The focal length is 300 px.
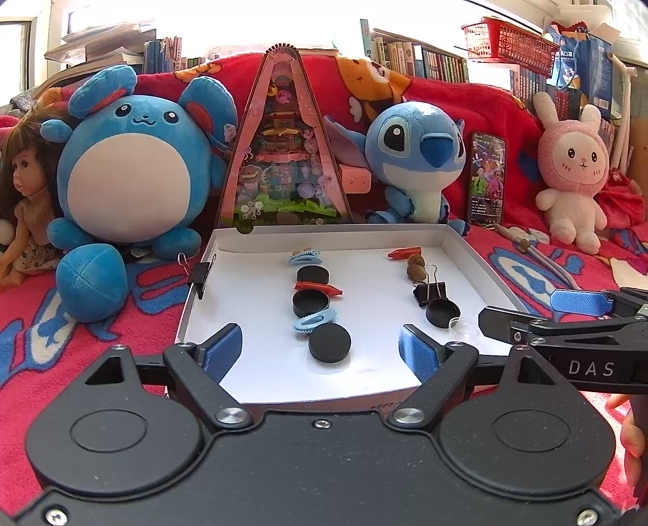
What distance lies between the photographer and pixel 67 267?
0.666 feet

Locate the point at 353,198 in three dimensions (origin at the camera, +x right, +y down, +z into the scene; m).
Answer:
(0.042, -0.074, 0.396)

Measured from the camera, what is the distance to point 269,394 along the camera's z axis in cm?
19.6

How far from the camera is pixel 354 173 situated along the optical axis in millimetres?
380

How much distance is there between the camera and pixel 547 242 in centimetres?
42.8

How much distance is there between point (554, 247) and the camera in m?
0.40

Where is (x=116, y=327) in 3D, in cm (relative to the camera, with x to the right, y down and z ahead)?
(-19.0, 6.7, 22.7)

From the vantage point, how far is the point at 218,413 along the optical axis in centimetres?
5.9

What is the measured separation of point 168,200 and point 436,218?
33.6cm

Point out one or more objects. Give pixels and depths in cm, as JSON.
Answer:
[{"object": "flat black disc", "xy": [329, 343], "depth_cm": 22.8}, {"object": "white tray", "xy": [465, 259], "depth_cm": 33.6}]

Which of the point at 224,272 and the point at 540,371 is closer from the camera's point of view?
the point at 540,371

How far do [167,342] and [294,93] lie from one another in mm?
277

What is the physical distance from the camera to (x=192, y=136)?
0.30 metres

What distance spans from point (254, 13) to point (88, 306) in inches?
23.95

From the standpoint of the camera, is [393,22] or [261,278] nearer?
[261,278]

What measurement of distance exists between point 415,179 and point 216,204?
0.826 feet

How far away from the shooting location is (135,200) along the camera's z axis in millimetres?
268

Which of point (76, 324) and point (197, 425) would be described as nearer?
point (197, 425)
